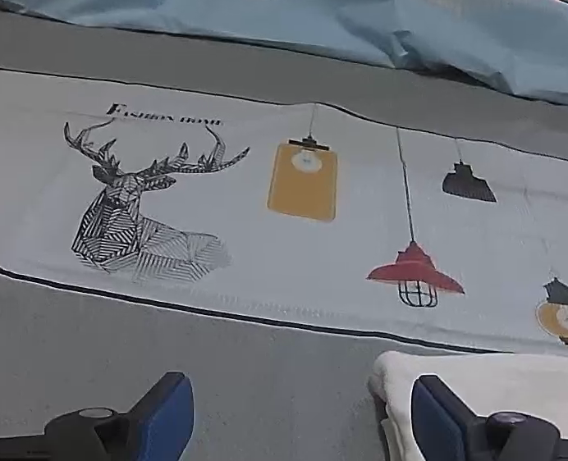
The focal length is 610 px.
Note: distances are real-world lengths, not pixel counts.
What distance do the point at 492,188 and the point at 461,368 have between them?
277 mm

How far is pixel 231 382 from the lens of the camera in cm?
39.0

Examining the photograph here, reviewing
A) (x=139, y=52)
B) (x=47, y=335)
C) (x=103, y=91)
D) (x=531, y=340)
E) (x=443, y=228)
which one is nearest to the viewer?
(x=47, y=335)

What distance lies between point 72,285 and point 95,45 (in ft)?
1.45

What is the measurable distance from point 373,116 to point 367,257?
0.26 m

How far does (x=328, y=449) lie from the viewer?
0.36 metres

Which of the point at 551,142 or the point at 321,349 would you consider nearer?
the point at 321,349

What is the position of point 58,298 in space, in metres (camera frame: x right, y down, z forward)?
(-0.164, 0.049, 0.423)

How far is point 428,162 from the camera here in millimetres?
636

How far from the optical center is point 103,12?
2.685ft

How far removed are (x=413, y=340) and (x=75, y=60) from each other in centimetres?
54.2

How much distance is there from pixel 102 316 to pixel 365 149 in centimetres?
33.9

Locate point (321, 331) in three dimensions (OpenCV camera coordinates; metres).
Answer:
(0.027, 0.073, 0.436)

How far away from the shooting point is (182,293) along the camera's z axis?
44.7cm

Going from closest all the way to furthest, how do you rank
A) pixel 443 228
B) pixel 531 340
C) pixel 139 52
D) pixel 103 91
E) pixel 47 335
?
1. pixel 47 335
2. pixel 531 340
3. pixel 443 228
4. pixel 103 91
5. pixel 139 52

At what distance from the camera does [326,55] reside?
0.82 metres

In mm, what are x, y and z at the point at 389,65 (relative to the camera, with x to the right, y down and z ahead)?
(145, -229, 820)

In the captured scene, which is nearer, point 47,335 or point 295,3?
point 47,335

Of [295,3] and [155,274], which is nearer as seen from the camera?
[155,274]

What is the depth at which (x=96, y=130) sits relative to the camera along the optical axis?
60.2 cm

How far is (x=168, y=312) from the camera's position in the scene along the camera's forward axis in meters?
0.43

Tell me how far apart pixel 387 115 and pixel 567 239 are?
25.9 centimetres

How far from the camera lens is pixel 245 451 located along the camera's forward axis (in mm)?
353
